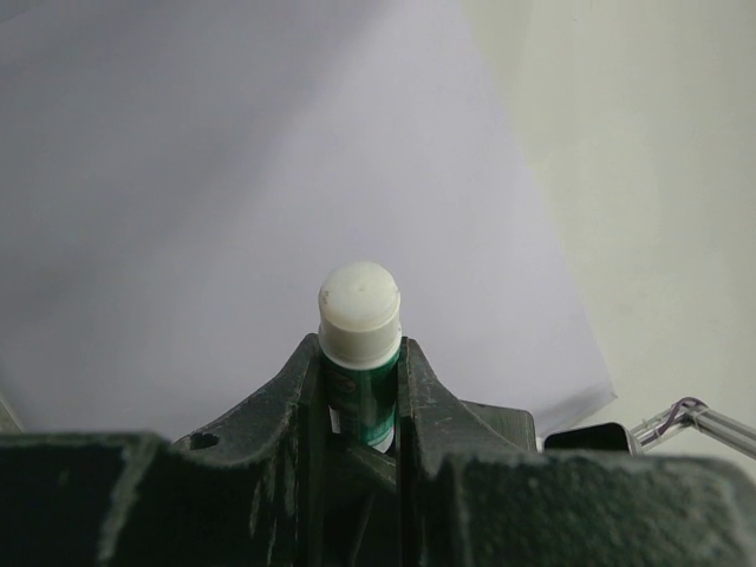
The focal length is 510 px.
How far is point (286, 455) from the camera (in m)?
0.082
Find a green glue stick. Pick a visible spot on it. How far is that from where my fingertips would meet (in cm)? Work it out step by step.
Where the fingertips would meet: pixel (367, 346), depth ≈ 14.9 cm
Green glue stick: pixel (359, 333), depth ≈ 11.0 cm
Forward = object depth - fingertip depth = 11.0 - 14.9 = -3.9 cm
Right of the fingertips ≈ 0.0 cm
Down from the fingertips ≈ -0.7 cm
Distance = √(forward² + right² + down²) = √((-3.9)² + 0.0² + (-0.7)²) = 4.0 cm
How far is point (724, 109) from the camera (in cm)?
96.3
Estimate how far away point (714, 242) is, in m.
1.002
